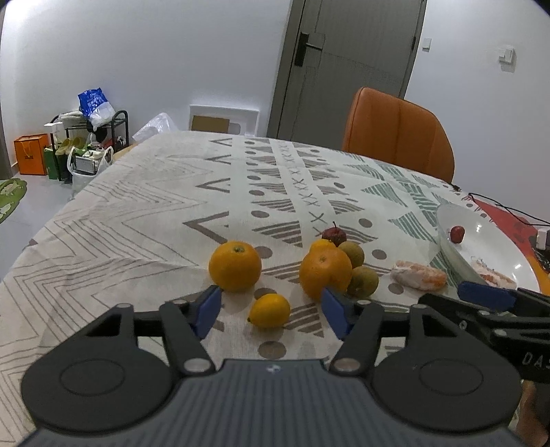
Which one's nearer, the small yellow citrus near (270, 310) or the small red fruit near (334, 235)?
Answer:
I'd say the small yellow citrus.
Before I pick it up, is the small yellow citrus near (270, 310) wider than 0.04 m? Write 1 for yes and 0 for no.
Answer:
0
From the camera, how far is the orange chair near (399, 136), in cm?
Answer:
It's roughly 76.4 cm from the lens.
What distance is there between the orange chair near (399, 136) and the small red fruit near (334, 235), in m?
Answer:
It comes to 0.721 m.
